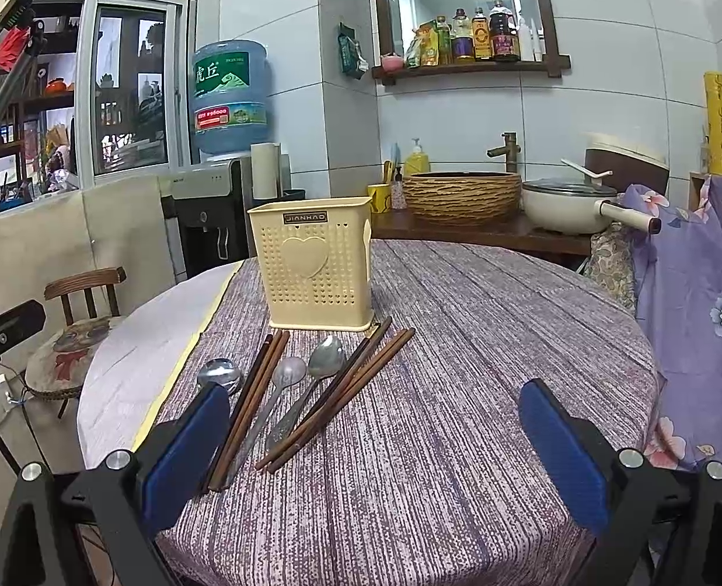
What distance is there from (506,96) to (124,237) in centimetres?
141.5

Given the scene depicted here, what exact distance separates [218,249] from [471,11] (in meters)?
1.289

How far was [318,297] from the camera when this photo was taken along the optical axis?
1.412 ft

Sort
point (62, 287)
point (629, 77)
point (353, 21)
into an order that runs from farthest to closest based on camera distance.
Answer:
point (353, 21) > point (629, 77) > point (62, 287)

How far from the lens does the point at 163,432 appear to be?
0.080 m

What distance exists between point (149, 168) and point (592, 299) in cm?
131.9

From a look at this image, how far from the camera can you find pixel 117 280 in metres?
0.774

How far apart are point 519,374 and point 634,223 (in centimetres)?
57.8

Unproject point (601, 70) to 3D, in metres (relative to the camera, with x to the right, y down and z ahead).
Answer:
(0.862, -0.796, 0.886)

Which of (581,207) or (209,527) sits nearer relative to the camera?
(209,527)

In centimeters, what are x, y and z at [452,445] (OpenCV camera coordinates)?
(6.8, 11.5, 24.6)

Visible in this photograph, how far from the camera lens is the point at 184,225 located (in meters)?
1.109

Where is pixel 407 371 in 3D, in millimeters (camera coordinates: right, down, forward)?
(46, 77, 348)

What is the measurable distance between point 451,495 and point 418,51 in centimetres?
137.9

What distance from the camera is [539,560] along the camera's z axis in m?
0.158

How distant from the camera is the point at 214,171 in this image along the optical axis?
0.955 meters

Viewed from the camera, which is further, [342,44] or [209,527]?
[342,44]

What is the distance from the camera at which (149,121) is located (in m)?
1.029

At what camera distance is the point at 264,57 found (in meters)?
0.990

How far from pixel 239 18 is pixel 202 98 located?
18.35 inches

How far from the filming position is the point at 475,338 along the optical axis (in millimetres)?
394

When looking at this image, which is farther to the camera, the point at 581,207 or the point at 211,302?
the point at 581,207

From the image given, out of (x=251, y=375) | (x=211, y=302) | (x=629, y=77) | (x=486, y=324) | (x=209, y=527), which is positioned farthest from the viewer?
(x=629, y=77)
